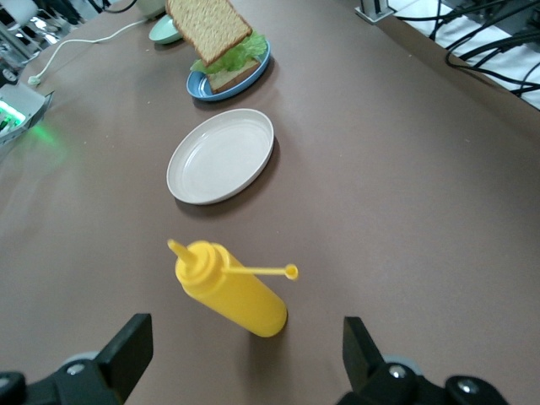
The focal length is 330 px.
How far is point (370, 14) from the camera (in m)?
0.61
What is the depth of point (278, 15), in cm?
78.1
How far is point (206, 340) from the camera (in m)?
0.38
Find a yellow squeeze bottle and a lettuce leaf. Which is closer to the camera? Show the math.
Yellow squeeze bottle: pixel (213, 278), depth ≈ 25.4 cm
Lettuce leaf: pixel (251, 46), depth ≈ 66.9 cm
Depths: 25.4 < 66.9
Closer: yellow squeeze bottle
